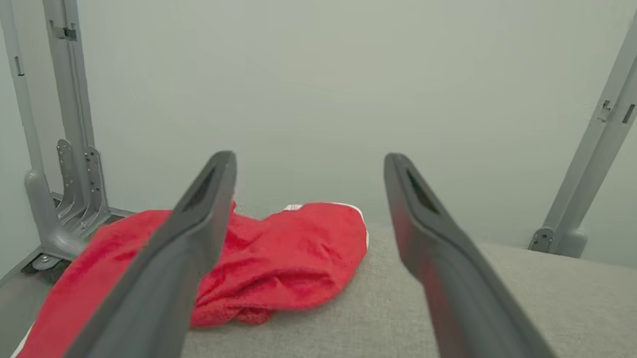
Input: Using depth, how far is the spot at pixel (39,16) from the grey frame post near (66,73)?
Output: 11.9 centimeters
Input: Using depth, how far is the spot at pixel (437,59) from the spot at pixel (492,223)?
Output: 34.2 centimeters
Input: Using depth, how far is the spot at pixel (622,259) from the spot at pixel (451,183)?
Output: 36.4 centimeters
Input: Using depth, how far is the spot at pixel (299,336) from the spot at pixel (234,270)?
Output: 7.6 centimeters
Input: I wonder if the spot at pixel (437,59) is further away from the camera than the spot at pixel (299,336).
Output: yes
Input: Let me know the depth of the grey frame post near (66,73).
Output: 69.1 centimeters
Input: What's the camera depth reading for the spot at pixel (451,183)?
Output: 71.3 centimeters
Input: How far off is the spot at pixel (39,16) from whoever took this picture?
Output: 60.8 centimeters
